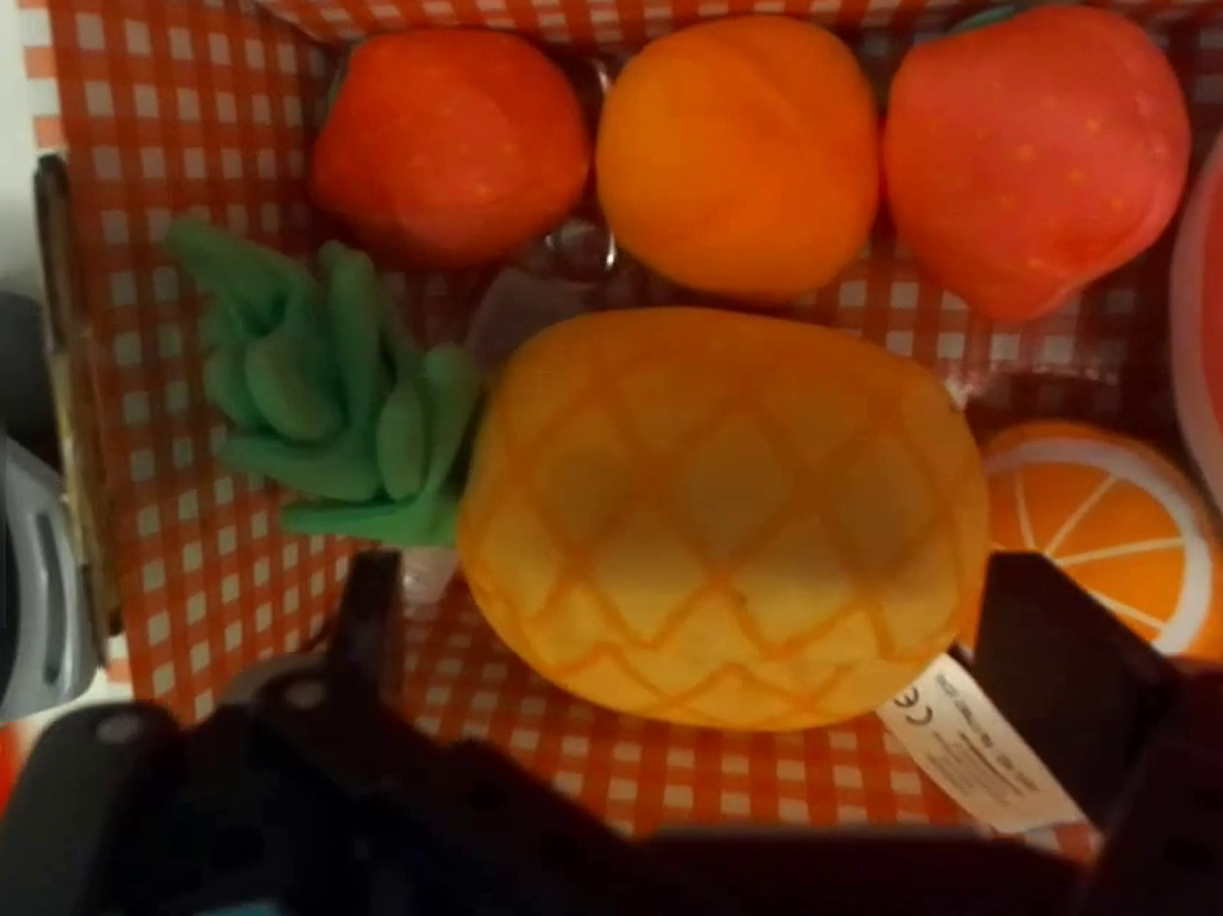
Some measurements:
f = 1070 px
What's the depth to the strawberry at [1036, 156], in inches?
about 7.2 inches
depth of the orange at [740, 156]
Measure in inches.
about 7.7 inches
How wide do my fingers need to spread to hold the orange at [740, 156], in inches?
about 2.1 inches
